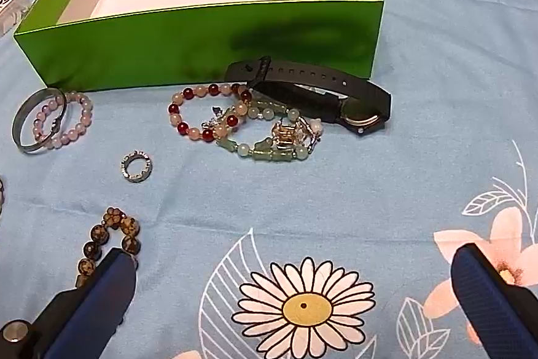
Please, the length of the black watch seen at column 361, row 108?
10.9 cm
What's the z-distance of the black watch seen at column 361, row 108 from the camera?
25.4 cm
